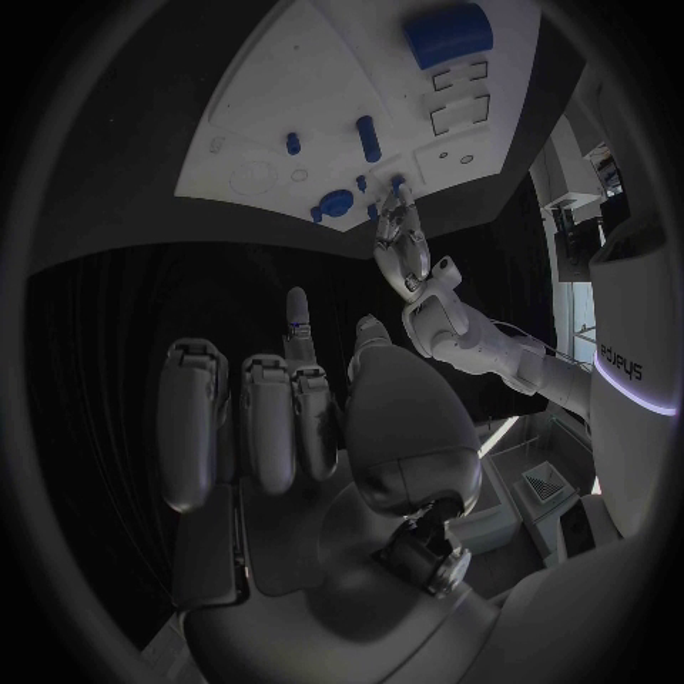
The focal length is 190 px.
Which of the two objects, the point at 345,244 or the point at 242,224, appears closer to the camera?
the point at 242,224

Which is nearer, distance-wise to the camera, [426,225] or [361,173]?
[361,173]

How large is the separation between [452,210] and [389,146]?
35.9 centimetres

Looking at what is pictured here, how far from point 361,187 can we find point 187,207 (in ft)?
0.85

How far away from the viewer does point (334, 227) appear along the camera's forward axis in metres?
0.42

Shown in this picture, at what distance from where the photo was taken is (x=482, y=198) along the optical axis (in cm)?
35.9

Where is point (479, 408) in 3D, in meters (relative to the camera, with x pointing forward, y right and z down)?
(1.073, 0.978, 0.370)

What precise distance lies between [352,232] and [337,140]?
0.35 m

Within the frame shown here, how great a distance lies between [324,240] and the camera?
20.00 inches

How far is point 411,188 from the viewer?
0.30 m

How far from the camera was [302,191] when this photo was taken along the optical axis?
0.855 ft

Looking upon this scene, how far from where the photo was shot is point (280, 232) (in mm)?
387

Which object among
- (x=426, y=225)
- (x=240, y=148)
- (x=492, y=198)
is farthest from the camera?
(x=426, y=225)

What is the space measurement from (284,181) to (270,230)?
15.0cm

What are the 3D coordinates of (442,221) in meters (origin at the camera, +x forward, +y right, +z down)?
(0.508, 0.333, -0.303)

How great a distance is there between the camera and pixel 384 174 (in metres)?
0.25

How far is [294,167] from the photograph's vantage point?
0.20 m

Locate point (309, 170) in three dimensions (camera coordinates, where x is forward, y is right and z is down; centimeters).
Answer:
(21.6, -3.6, -18.3)

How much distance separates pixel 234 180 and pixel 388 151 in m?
0.20

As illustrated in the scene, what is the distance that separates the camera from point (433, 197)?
35.4cm

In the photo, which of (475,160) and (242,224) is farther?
(242,224)

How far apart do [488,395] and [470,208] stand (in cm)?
106.2

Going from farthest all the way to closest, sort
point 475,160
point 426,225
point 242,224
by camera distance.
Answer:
1. point 426,225
2. point 242,224
3. point 475,160
